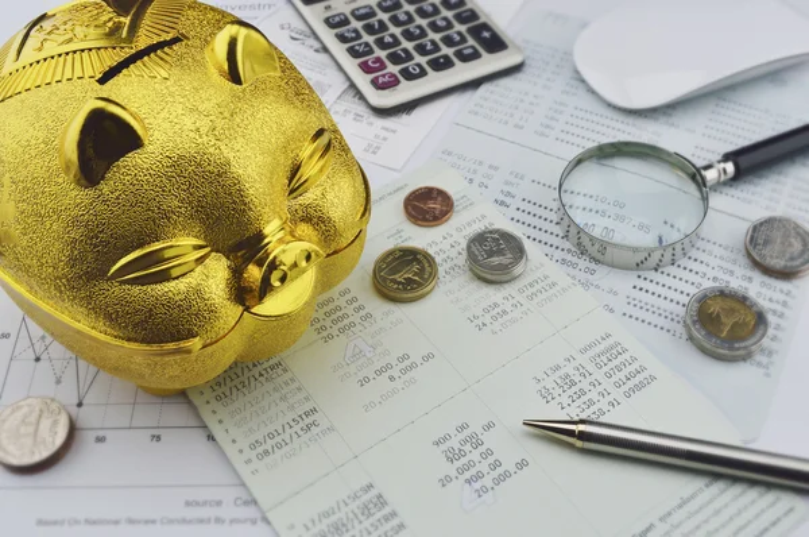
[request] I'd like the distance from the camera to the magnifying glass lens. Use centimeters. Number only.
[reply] 43.5
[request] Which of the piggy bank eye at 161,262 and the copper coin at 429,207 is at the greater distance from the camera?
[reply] copper coin
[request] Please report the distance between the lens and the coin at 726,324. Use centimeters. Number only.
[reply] 39.8
